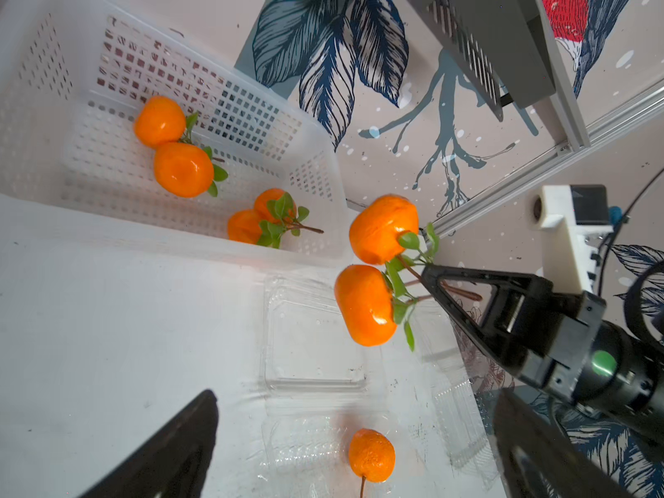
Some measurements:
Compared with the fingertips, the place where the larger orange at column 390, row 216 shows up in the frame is higher.
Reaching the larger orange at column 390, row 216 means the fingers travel 3 centimeters right, 0 centimeters up and 15 centimeters forward.
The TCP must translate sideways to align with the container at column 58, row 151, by 31 centimeters left.
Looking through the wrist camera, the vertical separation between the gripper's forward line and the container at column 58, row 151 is 4 centimeters up.
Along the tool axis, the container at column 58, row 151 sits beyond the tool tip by 24 centimeters.
